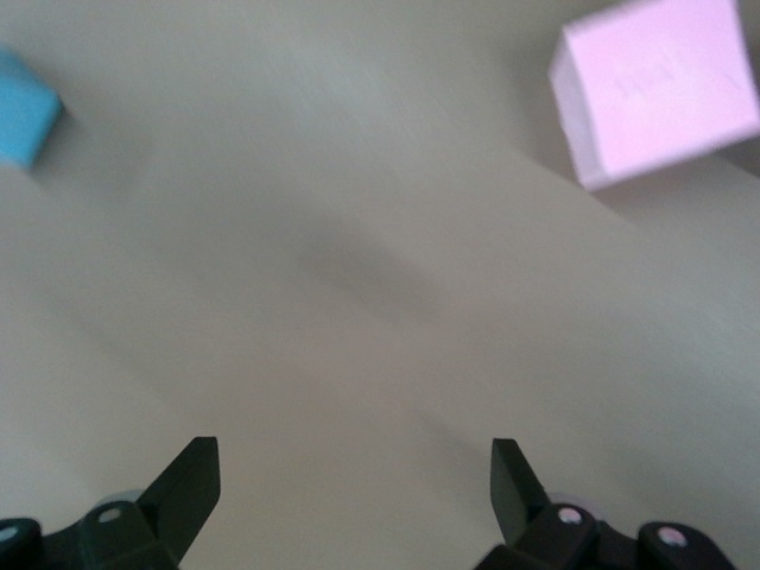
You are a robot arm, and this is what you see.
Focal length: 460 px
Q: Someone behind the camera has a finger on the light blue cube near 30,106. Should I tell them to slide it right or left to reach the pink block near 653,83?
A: right
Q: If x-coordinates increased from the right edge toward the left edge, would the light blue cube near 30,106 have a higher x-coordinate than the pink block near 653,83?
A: yes
